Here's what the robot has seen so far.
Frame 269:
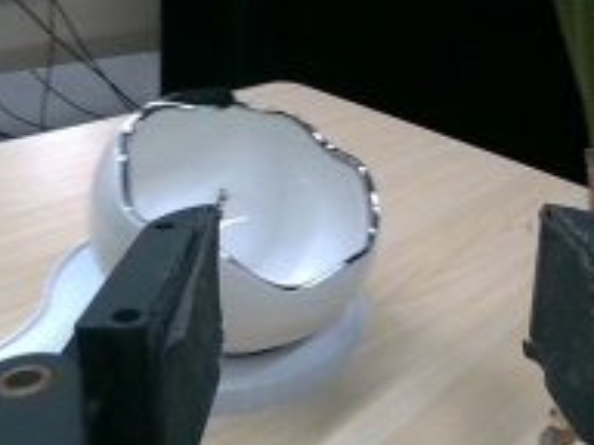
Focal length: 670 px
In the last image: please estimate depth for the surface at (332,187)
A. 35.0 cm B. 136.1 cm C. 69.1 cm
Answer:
A. 35.0 cm
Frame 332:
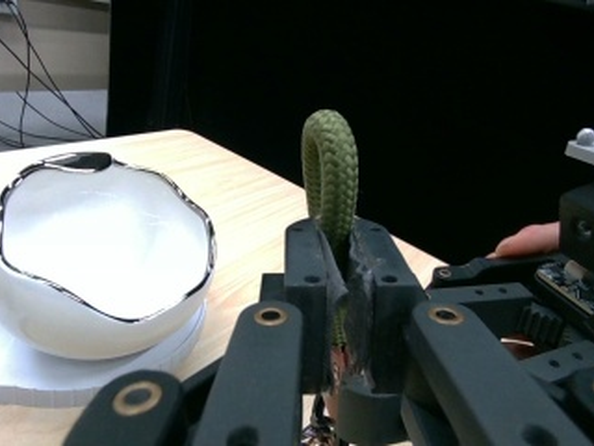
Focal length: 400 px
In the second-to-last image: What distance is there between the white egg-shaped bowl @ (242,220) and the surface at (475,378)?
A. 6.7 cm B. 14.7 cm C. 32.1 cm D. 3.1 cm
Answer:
B. 14.7 cm
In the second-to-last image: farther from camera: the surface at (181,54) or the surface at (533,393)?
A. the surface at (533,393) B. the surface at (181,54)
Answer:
B. the surface at (181,54)
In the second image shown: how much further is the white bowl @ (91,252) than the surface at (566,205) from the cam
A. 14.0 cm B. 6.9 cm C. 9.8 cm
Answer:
A. 14.0 cm
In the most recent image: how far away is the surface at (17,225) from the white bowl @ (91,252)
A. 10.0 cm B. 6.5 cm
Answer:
B. 6.5 cm
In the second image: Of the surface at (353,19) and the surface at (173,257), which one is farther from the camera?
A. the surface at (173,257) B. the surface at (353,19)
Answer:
B. the surface at (353,19)
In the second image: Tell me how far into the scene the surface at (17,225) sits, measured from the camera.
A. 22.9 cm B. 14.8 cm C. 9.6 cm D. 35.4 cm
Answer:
A. 22.9 cm
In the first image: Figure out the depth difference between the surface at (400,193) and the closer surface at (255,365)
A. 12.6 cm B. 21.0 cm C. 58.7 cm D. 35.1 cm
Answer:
B. 21.0 cm
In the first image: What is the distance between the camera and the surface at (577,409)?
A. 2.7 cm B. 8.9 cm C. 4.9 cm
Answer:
B. 8.9 cm
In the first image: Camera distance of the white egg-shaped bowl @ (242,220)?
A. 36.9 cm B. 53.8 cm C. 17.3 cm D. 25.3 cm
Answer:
A. 36.9 cm
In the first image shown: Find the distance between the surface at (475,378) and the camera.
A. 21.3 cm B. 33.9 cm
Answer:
B. 33.9 cm
